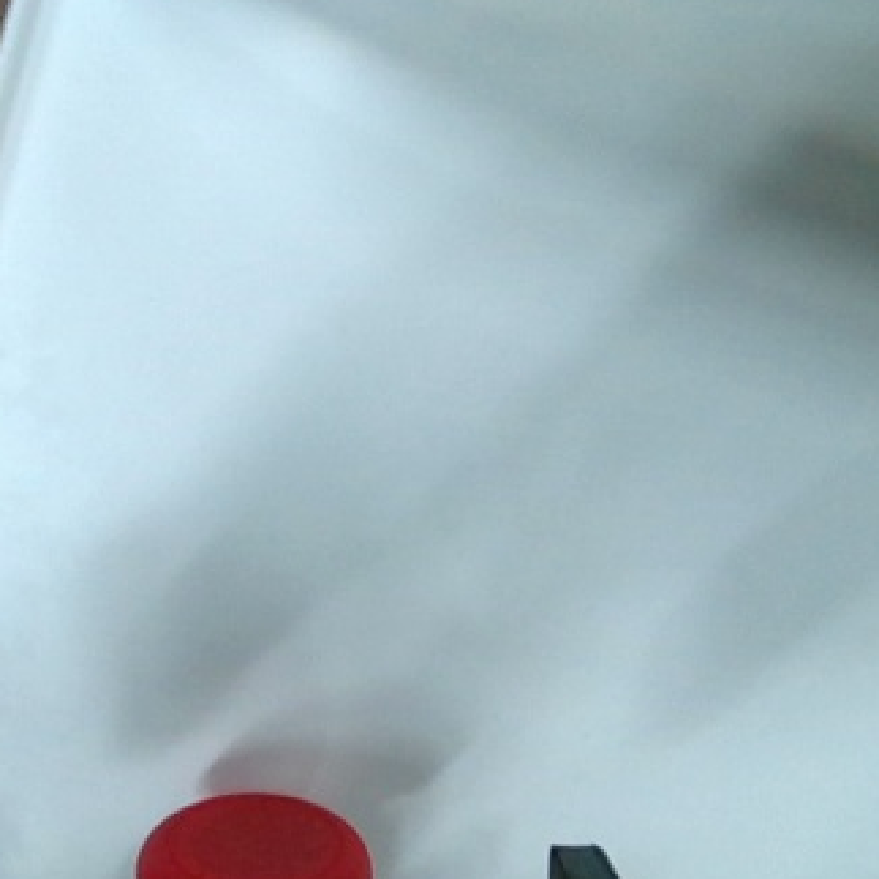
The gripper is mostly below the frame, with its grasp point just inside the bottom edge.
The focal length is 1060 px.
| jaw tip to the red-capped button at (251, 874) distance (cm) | 0.9 |
